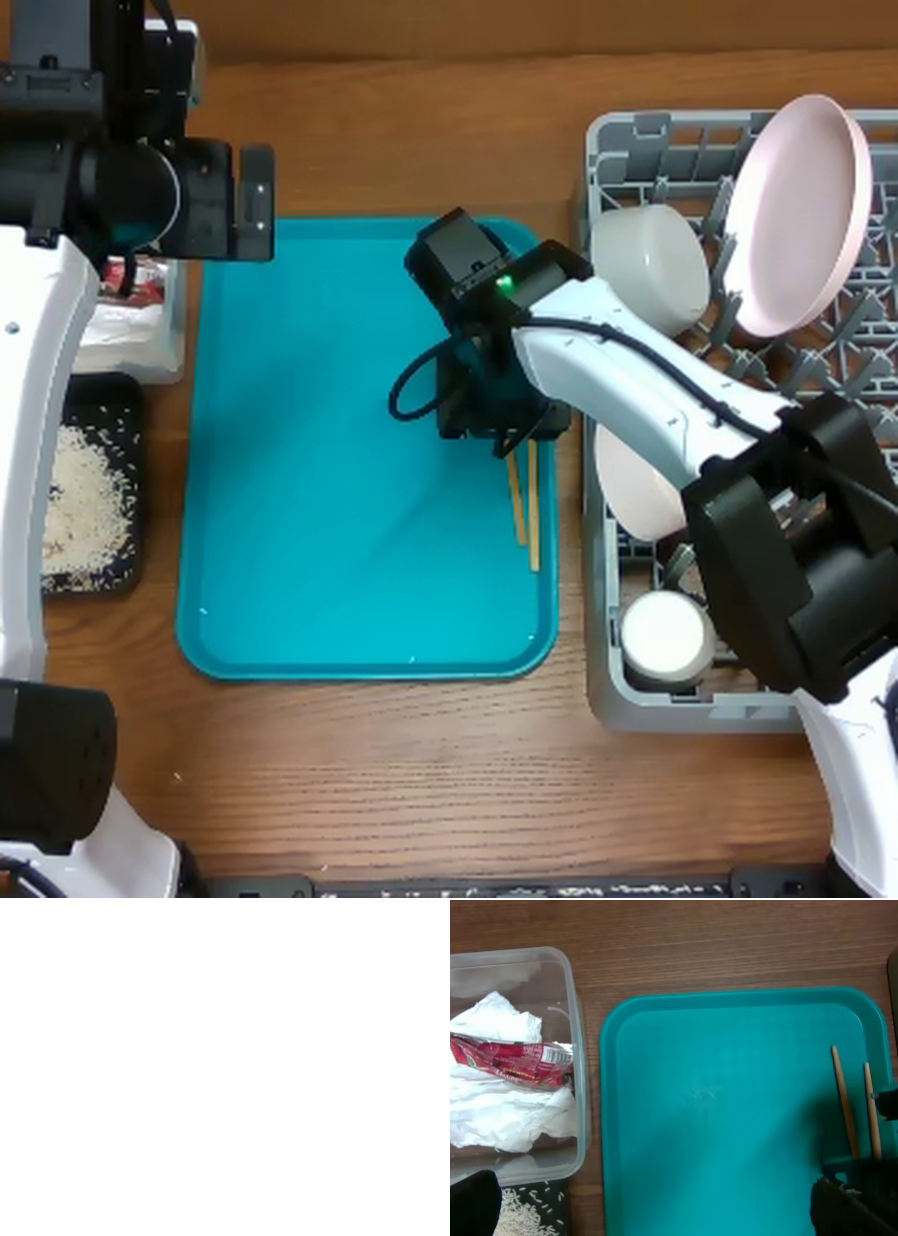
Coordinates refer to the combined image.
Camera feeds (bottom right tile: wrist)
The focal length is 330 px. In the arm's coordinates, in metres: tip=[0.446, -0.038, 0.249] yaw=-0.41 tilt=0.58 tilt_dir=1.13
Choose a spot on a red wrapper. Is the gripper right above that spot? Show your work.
Red wrapper: at (507, 1061)
Where the gripper would land: (652, 1133)
Offset right in the image ≈ -0.142 m
Offset up in the image ≈ 0.071 m
Image right, in the arm's axes = (cos(yaw), sin(yaw)) = (cos(-0.41), sin(-0.41)) = (0.917, -0.399)
Image up, in the arm's axes = (-sin(yaw), cos(yaw)) = (0.399, 0.917)
Move = offset right · image right + offset up · image up = -0.142 · (0.917, -0.399) + 0.071 · (0.399, 0.917) = (-0.102, 0.122) m
Target = tip + move = (0.446, -0.038) + (-0.102, 0.122) = (0.344, 0.084) m
Distance to move = √((-0.102)² + 0.122²) = 0.159 m
Lined up (within 0.02 m)? 0.159 ≥ 0.02, so no
